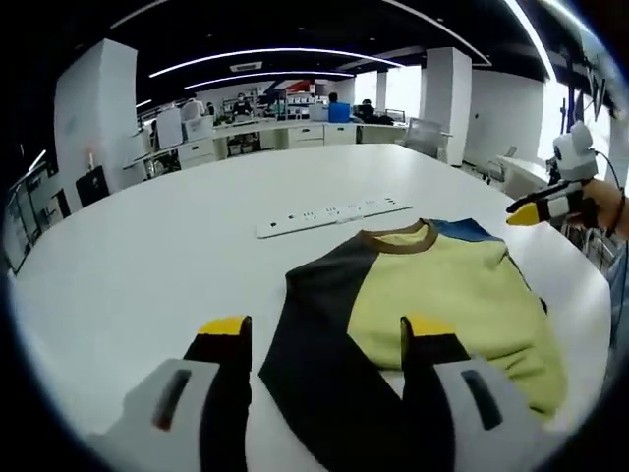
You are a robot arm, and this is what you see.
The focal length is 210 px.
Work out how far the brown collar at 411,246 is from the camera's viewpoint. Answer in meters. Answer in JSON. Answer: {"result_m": 0.271}
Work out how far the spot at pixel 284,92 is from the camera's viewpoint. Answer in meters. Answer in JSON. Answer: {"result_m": 4.779}
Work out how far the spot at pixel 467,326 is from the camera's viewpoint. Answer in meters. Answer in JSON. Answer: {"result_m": 0.151}
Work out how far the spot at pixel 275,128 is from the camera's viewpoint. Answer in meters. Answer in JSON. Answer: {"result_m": 1.944}
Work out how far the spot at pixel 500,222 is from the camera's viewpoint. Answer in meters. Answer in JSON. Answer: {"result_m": 0.341}
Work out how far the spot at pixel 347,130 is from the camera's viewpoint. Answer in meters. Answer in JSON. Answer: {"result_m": 2.175}
